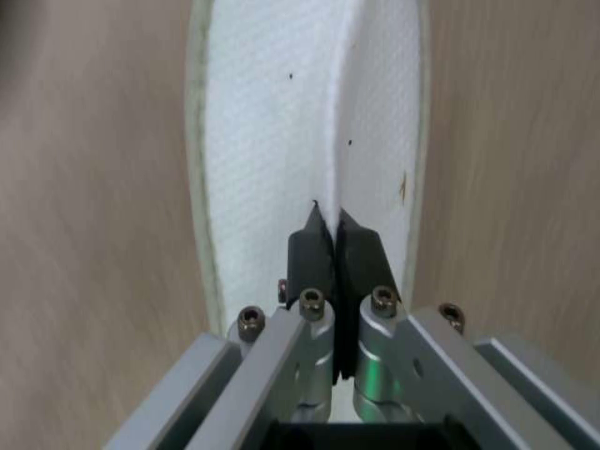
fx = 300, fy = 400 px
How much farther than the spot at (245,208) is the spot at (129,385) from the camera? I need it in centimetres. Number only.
6.9

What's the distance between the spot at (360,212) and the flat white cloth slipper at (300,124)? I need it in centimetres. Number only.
4.7

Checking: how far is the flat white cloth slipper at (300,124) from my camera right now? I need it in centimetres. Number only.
16.0

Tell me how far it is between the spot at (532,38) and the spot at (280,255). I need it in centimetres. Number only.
17.4

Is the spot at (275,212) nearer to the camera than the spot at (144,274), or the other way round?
spot at (275,212)

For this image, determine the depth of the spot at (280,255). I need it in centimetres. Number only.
17.0

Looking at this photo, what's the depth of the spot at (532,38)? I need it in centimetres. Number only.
17.5

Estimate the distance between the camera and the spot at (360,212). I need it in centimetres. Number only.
16.4

